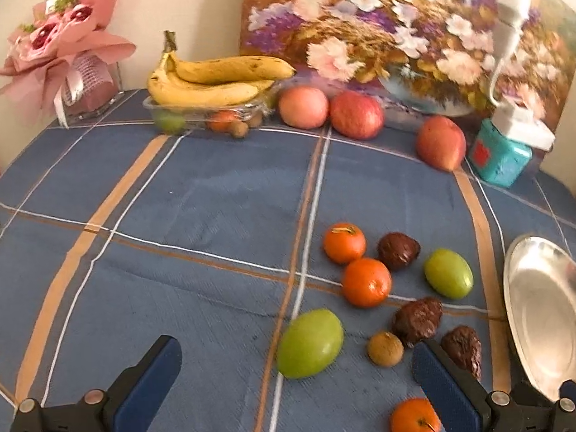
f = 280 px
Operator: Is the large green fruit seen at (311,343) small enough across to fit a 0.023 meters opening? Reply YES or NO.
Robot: NO.
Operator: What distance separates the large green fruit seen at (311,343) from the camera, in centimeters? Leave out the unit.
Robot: 16.9
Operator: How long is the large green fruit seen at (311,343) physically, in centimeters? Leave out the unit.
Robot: 5.3
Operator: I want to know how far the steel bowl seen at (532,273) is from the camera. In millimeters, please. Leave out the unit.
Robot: 252
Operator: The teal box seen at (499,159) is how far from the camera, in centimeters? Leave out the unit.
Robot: 31.1
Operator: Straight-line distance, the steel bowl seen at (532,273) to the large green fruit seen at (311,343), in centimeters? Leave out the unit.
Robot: 30.1
